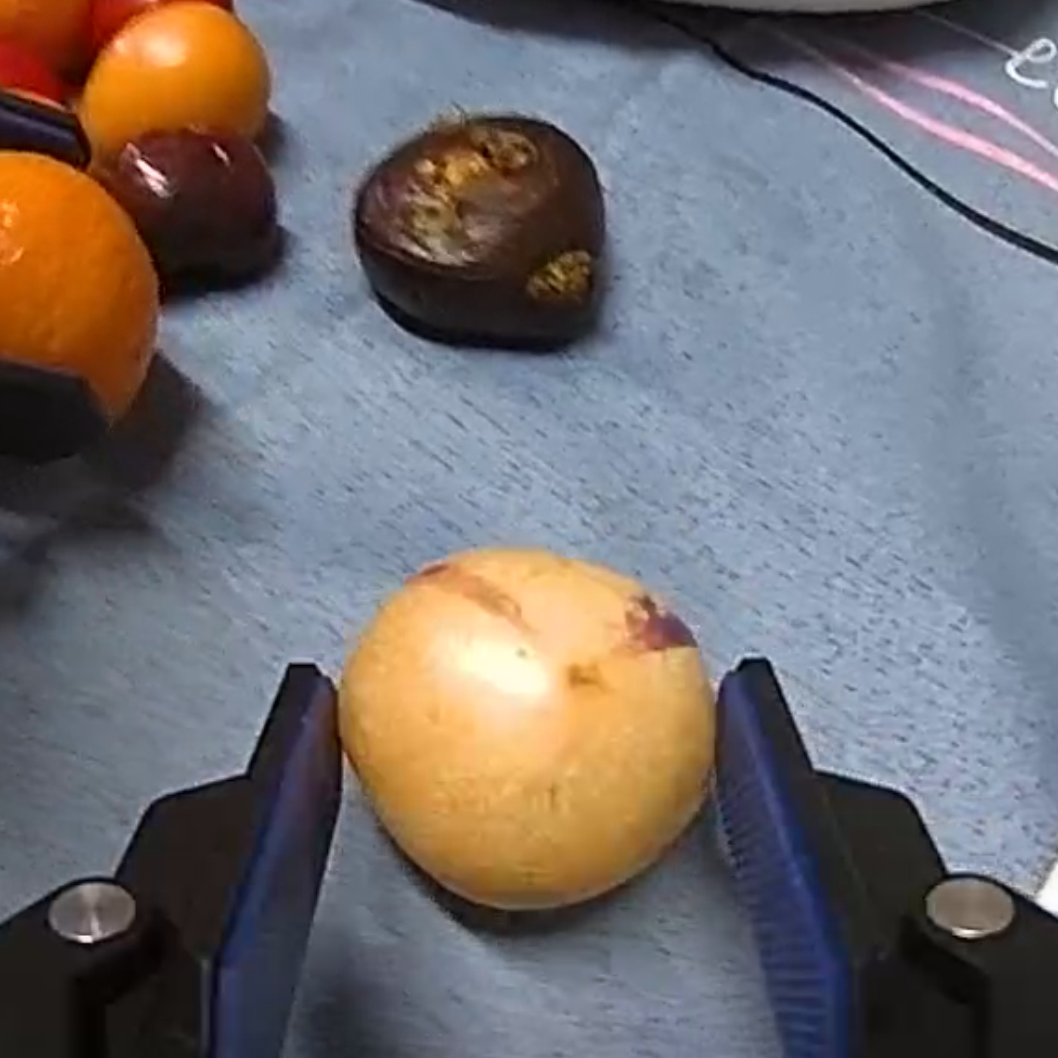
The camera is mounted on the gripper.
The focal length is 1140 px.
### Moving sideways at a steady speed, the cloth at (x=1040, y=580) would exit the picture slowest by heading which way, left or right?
left

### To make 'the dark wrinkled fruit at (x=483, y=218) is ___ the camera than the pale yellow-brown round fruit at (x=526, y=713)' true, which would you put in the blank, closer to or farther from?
farther from

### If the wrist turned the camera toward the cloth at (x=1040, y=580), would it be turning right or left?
right

